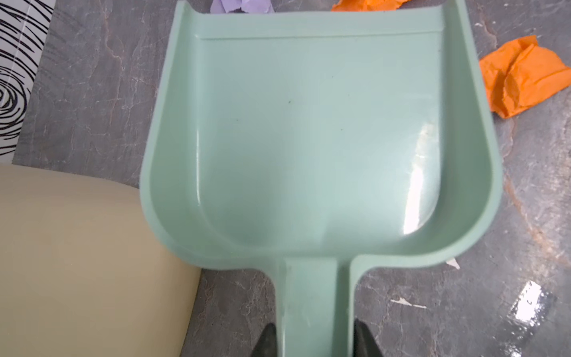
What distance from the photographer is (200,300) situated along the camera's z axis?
0.274 meters

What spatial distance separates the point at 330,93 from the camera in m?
0.135

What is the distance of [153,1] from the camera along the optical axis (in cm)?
34.5

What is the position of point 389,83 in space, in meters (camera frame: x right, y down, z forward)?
(0.053, -0.045, 0.130)

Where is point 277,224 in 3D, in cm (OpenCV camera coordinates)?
(-0.3, 2.0, 12.8)

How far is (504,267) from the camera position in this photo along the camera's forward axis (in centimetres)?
17.0

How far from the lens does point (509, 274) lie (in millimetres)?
169

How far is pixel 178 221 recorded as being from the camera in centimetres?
11.7

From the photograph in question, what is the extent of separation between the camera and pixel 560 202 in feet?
0.525

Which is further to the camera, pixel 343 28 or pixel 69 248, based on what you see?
pixel 69 248

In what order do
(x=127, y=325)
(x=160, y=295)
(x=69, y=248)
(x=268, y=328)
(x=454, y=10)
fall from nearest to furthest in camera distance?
(x=268, y=328)
(x=454, y=10)
(x=69, y=248)
(x=127, y=325)
(x=160, y=295)

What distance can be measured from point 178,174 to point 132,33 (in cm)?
31.0

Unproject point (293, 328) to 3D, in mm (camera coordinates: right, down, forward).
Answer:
(3, 44, 85)

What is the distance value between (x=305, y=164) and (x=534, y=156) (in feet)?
0.559

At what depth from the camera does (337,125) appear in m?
0.131

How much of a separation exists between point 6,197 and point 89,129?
0.777ft

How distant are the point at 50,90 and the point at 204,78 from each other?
39.0cm

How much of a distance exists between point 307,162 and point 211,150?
4.9 cm

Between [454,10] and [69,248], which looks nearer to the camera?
[454,10]

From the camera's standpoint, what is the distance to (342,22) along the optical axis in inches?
5.54

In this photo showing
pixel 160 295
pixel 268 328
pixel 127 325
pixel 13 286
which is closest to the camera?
pixel 268 328

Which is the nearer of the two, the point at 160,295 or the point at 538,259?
the point at 538,259

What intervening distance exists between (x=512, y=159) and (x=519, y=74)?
0.182 feet
